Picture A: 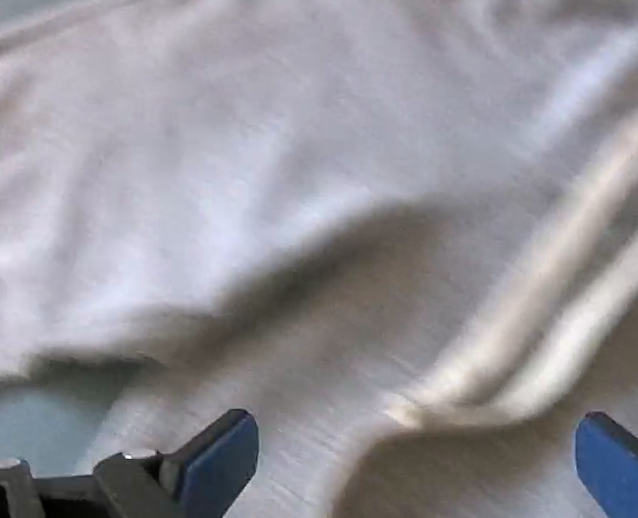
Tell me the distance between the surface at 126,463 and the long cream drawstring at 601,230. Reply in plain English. Straight line: 6.6 inches.
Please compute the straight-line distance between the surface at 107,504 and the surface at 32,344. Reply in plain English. Just about 5.2 inches.
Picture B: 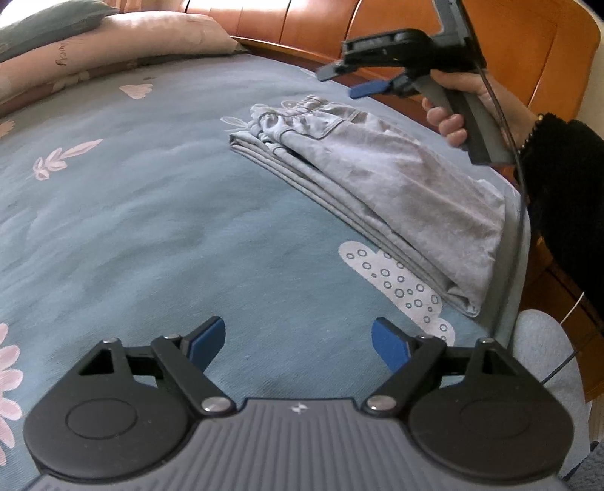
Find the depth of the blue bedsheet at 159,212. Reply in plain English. Estimated at 9.2 inches.
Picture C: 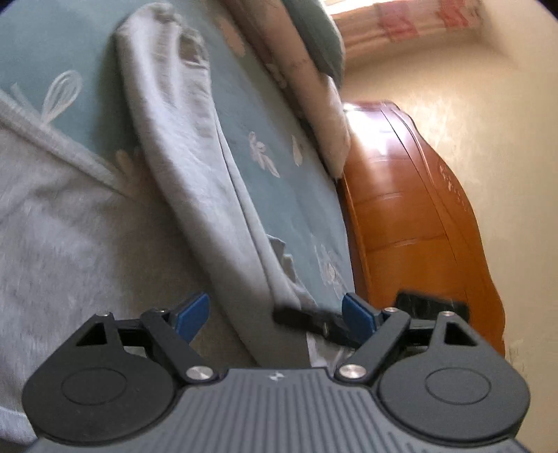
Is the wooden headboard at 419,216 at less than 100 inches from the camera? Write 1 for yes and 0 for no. 1
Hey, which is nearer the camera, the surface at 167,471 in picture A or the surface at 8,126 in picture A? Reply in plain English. The surface at 167,471 in picture A.
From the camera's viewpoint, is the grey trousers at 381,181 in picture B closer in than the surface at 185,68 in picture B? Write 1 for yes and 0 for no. 1
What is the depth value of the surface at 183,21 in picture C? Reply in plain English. Close to 12.4 inches.
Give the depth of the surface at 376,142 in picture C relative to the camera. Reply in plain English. Approximately 53.7 inches.
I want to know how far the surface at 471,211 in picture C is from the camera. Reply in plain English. The depth is 39.8 inches.
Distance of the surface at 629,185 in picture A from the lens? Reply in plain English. Its depth is about 8.0 inches.
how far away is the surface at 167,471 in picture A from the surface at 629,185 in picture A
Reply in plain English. approx 7.2 inches
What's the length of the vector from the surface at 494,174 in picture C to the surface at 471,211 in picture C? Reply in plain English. Roughly 14.2 inches in a straight line.
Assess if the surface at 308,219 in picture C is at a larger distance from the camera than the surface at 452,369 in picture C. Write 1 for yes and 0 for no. 1
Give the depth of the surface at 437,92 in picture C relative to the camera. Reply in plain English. Around 58.3 inches.
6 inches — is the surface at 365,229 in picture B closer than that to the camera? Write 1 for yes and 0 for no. 0
